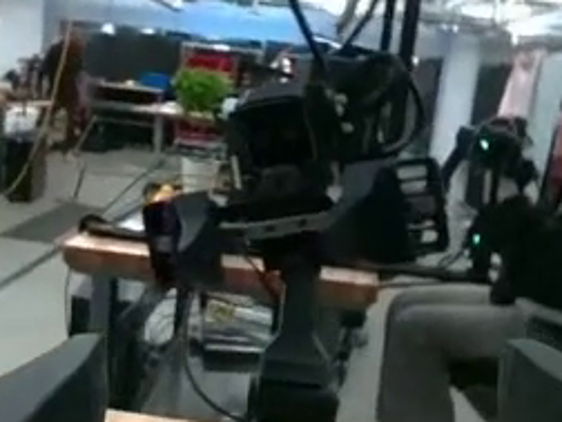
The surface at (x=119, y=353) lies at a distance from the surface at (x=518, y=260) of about 1.11m.
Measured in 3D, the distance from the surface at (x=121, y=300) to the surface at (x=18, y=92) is 3.95m.
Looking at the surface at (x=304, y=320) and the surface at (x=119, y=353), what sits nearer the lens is the surface at (x=304, y=320).
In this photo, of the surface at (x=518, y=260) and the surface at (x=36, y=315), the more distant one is the surface at (x=36, y=315).
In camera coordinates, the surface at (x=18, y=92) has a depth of 5.44m.
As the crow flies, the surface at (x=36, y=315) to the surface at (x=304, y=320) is 3.02m.
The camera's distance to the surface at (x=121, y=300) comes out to 1.99m.
